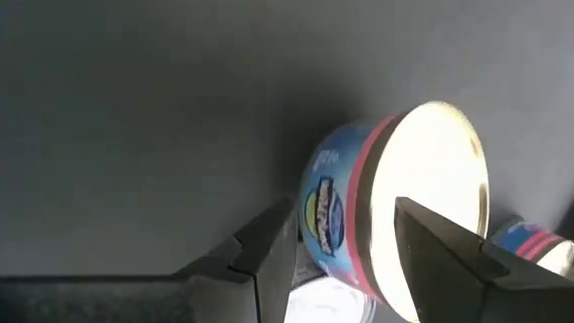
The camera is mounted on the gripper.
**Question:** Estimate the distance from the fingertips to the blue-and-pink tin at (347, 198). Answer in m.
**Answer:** 0.009 meters.

